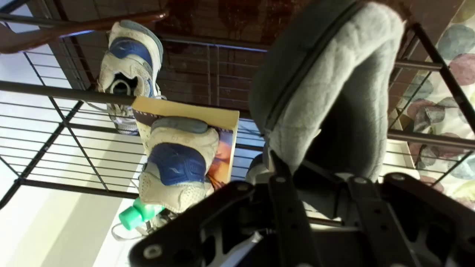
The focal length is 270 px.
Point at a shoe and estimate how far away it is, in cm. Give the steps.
Pixel: (175, 185)
Edges: (173, 211), (183, 117)
Apparent size = √((183 - 173)² + (211 - 117)²) = 95 px
Actual size ≈ 10.6 cm
Distance from the camera = focal length · actual size / apparent size = 270 · 10.6 / 95 = 30.1 cm
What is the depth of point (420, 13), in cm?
53.7
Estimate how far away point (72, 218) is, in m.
1.32
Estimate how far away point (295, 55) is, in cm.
12.7
